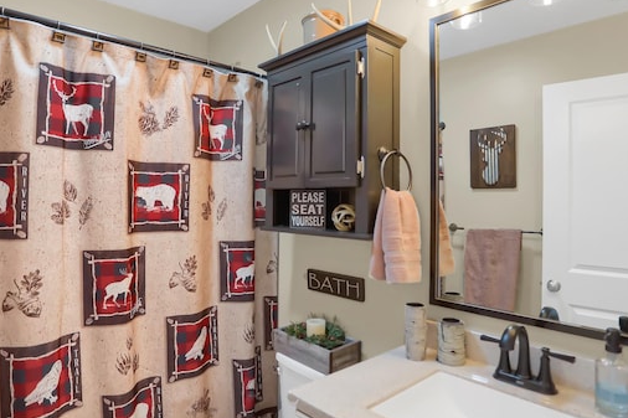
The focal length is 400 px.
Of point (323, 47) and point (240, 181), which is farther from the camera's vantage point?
point (240, 181)

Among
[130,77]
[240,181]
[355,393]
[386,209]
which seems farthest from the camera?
[240,181]

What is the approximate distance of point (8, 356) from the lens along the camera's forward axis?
139 centimetres

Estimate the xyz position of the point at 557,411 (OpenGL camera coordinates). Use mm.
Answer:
(611, -507, -988)

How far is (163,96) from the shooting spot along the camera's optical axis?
1.76 meters

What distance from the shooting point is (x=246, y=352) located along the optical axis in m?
1.94

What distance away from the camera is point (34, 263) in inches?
56.5

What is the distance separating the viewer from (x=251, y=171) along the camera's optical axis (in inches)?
77.9

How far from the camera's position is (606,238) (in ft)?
3.48

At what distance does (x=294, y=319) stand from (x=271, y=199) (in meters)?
0.62

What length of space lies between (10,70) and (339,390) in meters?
1.53

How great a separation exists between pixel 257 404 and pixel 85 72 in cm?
171

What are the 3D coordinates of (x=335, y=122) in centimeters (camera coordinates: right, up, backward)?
(8, 31, -143)

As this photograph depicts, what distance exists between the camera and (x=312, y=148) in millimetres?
1523

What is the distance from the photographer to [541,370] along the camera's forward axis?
3.57 feet

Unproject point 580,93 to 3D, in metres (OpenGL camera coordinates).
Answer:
(0.73, 0.32, -1.10)

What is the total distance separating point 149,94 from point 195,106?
7.9 inches

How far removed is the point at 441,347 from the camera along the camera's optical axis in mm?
1271

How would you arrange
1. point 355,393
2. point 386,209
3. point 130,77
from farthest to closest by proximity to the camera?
point 130,77 > point 386,209 > point 355,393

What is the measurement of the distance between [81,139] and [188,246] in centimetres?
60

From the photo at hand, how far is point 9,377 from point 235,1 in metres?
1.98

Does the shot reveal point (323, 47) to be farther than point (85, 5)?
No

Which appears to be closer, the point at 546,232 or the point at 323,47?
the point at 546,232
